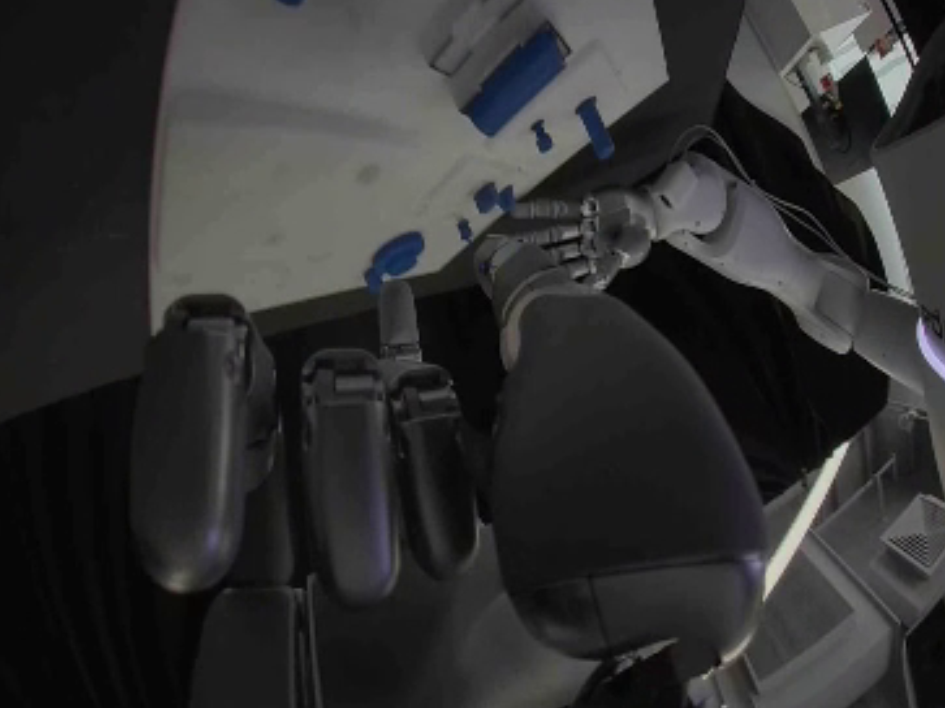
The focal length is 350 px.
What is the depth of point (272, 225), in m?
0.196
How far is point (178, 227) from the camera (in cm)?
13.9
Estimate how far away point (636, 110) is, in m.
0.362
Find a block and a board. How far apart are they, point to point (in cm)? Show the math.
Block: pixel (516, 81), depth ≈ 17.7 cm
Board: pixel (391, 40), depth ≈ 14.3 cm
Gap in the image plane ≈ 6.2 cm
Depth gap = 17.7 − 14.3 = 3.4 cm
Distance = √(gap in the image plane² + depth gap²) = √(6.2² + 3.4²) = 7.1 cm
